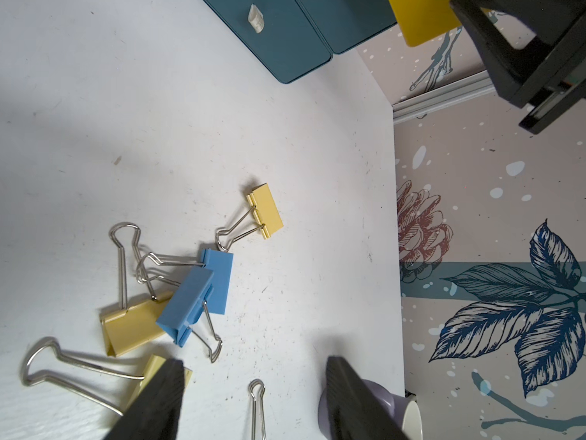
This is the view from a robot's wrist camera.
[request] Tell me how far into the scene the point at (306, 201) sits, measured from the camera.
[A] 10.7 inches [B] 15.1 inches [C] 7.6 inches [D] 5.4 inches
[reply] B
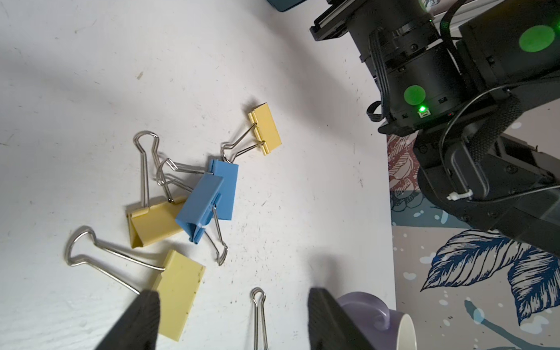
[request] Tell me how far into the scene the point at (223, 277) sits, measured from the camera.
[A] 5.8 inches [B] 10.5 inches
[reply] B
